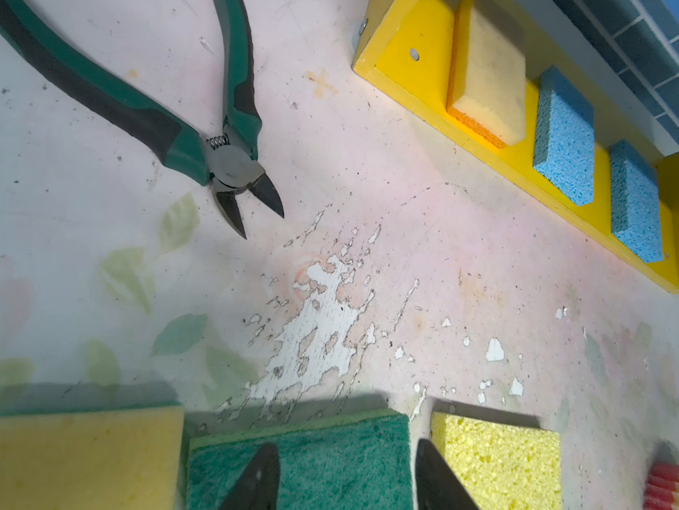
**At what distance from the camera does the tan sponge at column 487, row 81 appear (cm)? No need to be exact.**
Approx. 25 cm

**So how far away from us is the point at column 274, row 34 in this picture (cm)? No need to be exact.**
Approx. 22 cm

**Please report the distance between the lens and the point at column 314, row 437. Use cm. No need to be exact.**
Approx. 15 cm

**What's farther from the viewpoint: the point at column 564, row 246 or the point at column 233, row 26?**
The point at column 564, row 246

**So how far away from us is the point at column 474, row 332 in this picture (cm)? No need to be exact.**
Approx. 24 cm

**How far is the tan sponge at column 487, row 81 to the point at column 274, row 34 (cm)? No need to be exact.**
Approx. 17 cm

